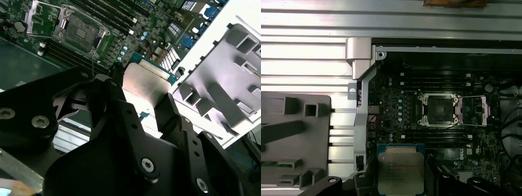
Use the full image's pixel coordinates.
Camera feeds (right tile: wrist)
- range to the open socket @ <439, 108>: 14 inches.
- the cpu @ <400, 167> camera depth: 6 inches.
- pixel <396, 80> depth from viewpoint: 14 inches.
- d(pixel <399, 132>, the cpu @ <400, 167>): 9 inches.
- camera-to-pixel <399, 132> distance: 14 inches.
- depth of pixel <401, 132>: 14 inches.
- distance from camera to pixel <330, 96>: 15 inches.
